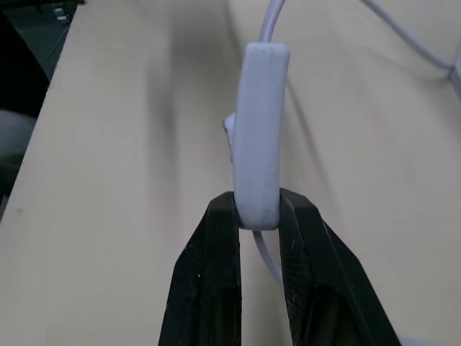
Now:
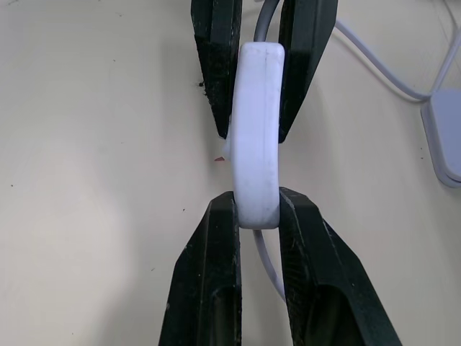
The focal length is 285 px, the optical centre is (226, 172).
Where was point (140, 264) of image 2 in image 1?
hidden
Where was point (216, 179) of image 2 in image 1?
hidden
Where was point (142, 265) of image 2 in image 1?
hidden
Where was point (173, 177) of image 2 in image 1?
[213, 174]
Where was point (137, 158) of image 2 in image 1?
[184, 164]
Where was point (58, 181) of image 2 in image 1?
[129, 188]
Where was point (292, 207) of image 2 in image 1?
on the gripper
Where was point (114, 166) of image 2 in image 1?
[167, 172]
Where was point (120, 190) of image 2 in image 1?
[173, 189]
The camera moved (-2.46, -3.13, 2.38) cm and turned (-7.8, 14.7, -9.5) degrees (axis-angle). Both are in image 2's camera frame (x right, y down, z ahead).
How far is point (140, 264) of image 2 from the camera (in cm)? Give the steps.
In image 1: hidden, so can't triangulate
Estimated depth ≈ 13.3 cm
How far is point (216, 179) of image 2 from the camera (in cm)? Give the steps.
In image 1: hidden, so can't triangulate
Estimated depth ≈ 15.6 cm
